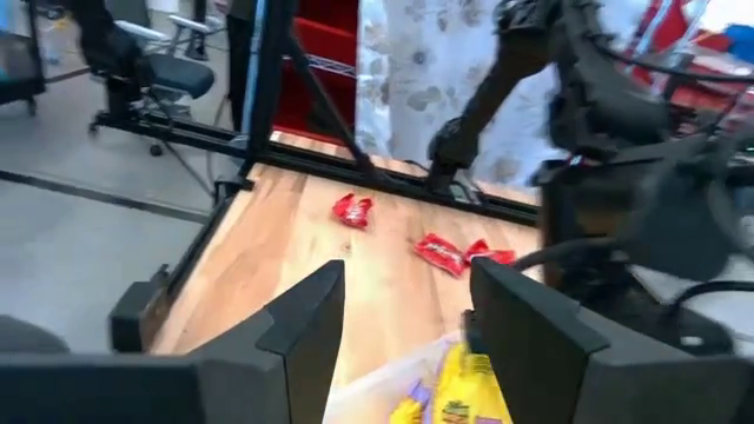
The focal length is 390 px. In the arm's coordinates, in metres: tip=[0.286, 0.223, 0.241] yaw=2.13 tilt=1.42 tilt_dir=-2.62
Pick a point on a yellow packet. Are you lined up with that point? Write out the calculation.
Yellow packet: pixel (467, 396)
Where the gripper would land if lowered vertically: below the picture
Gap right in the picture ~ 0.120 m
Gap up in the picture ~ 0.123 m
Picture right, in the arm's axes = (cos(yaw), sin(yaw)) = (cos(2.13), sin(2.13)) = (-0.531, 0.848)
Picture up, in the arm's axes = (-sin(yaw), cos(yaw)) = (-0.848, -0.531)
Move = gap right * picture right + gap up * picture up = 0.120 * (-0.531, 0.848) + 0.123 * (-0.848, -0.531) = (-0.168, 0.036) m
Goal = tip + move = (0.286, 0.223) + (-0.168, 0.036) = (0.118, 0.259) m
Distance to move = sqrt((-0.168)**2 + 0.036**2) = 0.172 m
Lined up (within 0.02 m)? 0.172 >= 0.02, so no
